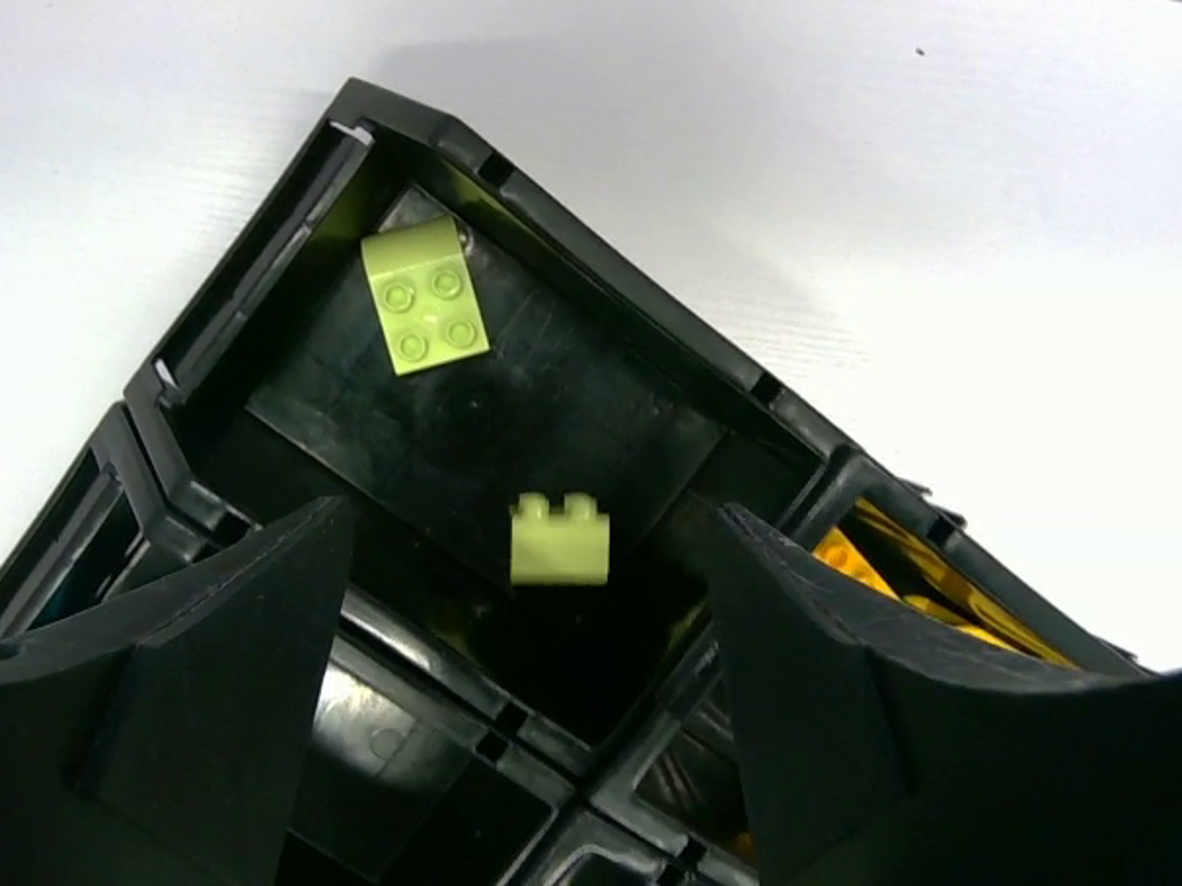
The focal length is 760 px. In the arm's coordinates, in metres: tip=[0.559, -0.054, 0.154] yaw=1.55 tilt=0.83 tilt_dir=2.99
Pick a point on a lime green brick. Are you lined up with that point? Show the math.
Lime green brick: at (417, 273)
Spot straight below the gripper: (487, 457)
Error right in the picture ~ -0.023 m
Error up in the picture ~ 0.061 m
Picture right, in the arm's axes = (cos(yaw), sin(yaw)) = (cos(1.55), sin(1.55)) = (0.021, 1.000)
Picture up, in the arm's axes = (-sin(yaw), cos(yaw)) = (-1.000, 0.021)
Move = error right * picture right + error up * picture up = -0.023 * (0.021, 1.000) + 0.061 * (-1.000, 0.021) = (-0.061, -0.022) m
New position = tip + move = (0.559, -0.054) + (-0.061, -0.022) = (0.498, -0.076) m
Distance to move = sqrt((-0.061)**2 + (-0.022)**2) = 0.065 m
Lined up (within 0.02 m)? 0.065 >= 0.02, so no
